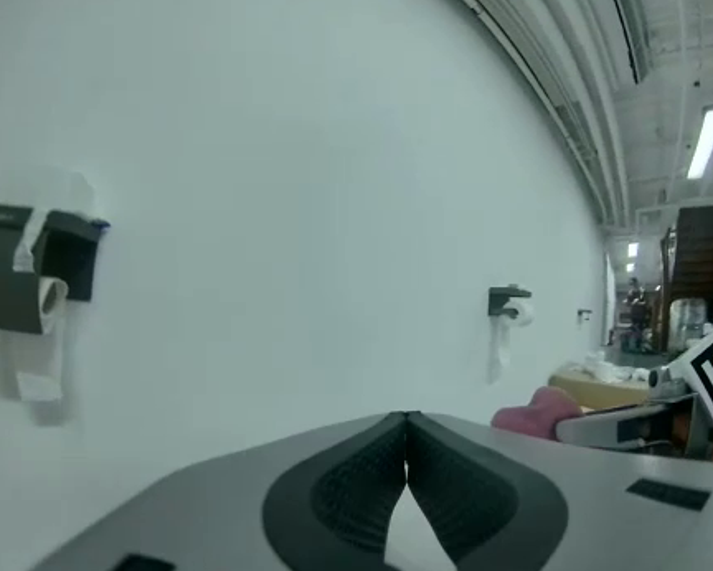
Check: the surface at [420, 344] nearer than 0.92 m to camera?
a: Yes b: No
a
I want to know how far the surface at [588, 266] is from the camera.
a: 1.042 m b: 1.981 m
b
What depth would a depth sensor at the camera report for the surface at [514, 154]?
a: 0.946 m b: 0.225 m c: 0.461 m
a
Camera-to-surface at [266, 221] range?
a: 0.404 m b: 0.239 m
a
